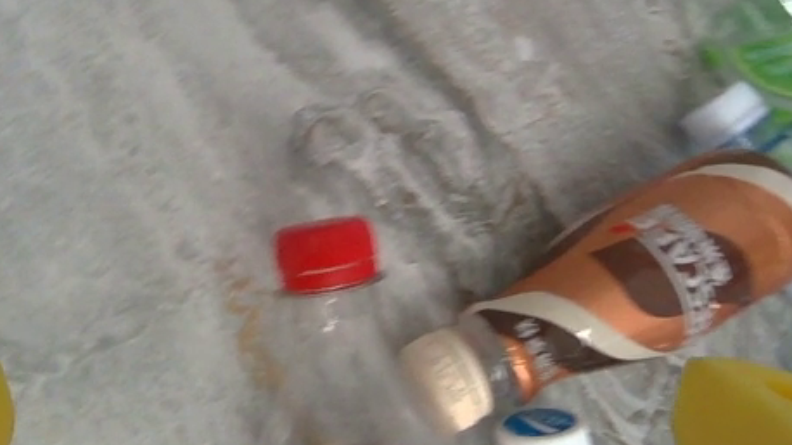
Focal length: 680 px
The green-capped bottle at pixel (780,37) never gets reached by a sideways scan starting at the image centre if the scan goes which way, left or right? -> left
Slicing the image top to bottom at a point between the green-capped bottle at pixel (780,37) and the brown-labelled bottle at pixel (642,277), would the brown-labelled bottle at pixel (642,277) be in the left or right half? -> left
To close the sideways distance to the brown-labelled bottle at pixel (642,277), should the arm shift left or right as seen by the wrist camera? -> right
